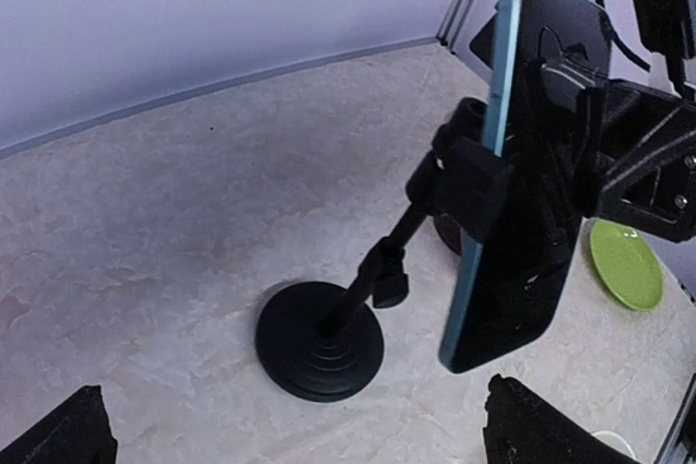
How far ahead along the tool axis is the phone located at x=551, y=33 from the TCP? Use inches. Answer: That'd be 2.6in.
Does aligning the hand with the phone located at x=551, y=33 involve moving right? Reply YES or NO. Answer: YES
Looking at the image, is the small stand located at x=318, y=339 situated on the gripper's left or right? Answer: right
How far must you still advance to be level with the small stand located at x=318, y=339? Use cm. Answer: 20.7cm from the fingertips.
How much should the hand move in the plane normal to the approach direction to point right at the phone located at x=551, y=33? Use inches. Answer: Go 3.2in right and 3.1in up.
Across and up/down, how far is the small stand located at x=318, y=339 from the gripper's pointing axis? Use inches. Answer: Shift 0.8in right and 7.2in down.
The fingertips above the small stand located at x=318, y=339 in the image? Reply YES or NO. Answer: NO.
